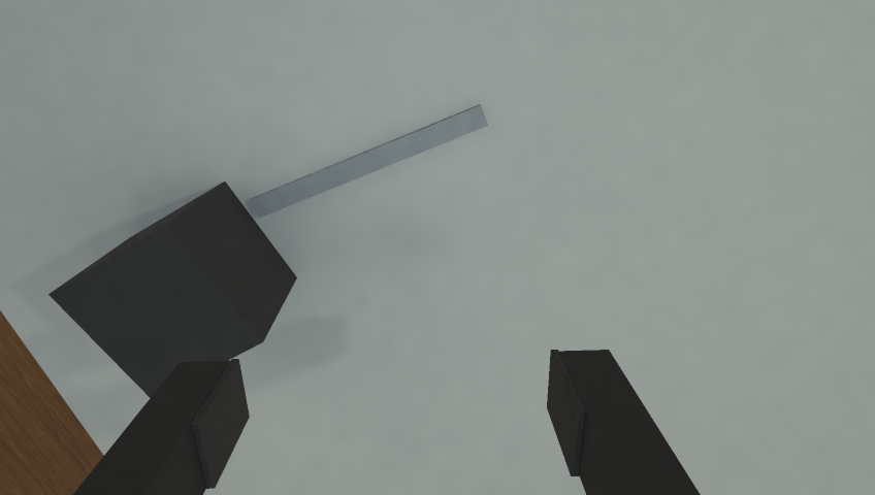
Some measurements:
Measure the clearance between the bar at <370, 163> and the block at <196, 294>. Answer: 0.4 centimeters
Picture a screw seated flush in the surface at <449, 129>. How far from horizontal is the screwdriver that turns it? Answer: 90 degrees
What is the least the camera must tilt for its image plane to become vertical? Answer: 67 degrees
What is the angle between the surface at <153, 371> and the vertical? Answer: 90 degrees
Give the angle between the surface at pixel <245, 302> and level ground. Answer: 90 degrees
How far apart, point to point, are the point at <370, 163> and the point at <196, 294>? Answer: 8.1 centimeters
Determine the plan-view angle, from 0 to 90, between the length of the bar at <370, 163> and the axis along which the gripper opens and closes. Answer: 21 degrees
